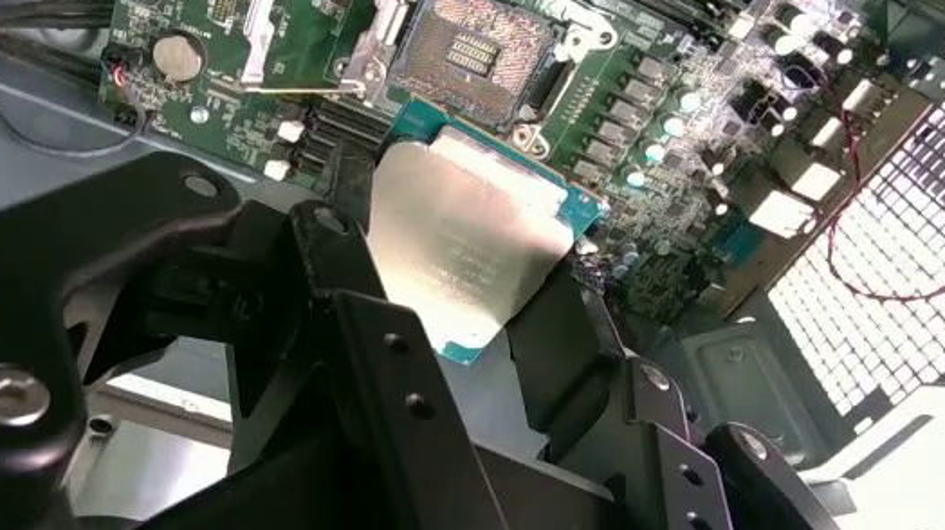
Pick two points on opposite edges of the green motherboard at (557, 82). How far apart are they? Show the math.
Real span: about 32.1 cm
Edge pixels: (125, 82), (886, 82)
Apparent span = 886 - 125 = 761 px
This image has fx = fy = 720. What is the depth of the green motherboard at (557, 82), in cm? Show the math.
Depth = focal length * real span / apparent span = 720 * 32.1 / 761 = 30.4 cm
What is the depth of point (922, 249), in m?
0.255
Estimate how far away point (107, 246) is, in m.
0.084
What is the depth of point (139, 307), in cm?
10.1
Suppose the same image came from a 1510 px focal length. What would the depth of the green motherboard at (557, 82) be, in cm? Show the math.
Depth = focal length * real span / apparent span = 1510 * 32.1 / 761 = 63.7 cm
